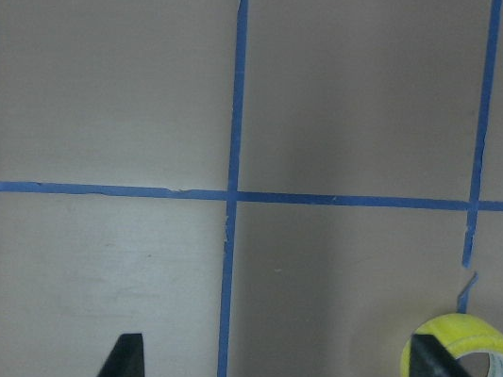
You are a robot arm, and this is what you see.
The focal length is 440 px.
The tape at x=464, y=334 lies at roughly 407 mm from the camera.
Taken left-right from the claw, the tape at x=464, y=334 is located 196 mm to the right.
